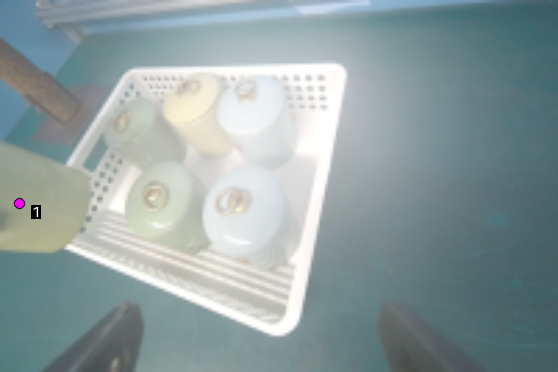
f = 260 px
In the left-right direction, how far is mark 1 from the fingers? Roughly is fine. About 178 millimeters left.
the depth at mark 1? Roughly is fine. Close to 192 millimeters.
